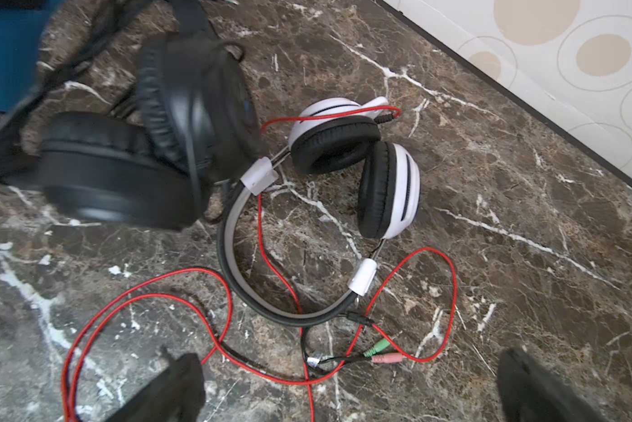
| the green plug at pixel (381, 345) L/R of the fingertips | Right |
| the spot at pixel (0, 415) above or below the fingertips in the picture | Below |
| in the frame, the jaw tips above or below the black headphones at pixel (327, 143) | Below |
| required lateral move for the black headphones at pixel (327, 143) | Left |
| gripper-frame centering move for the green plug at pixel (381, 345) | 3.4cm to the right / 19.9cm down |
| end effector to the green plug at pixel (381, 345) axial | 16.2cm |
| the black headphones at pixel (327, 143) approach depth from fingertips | 22.3cm |
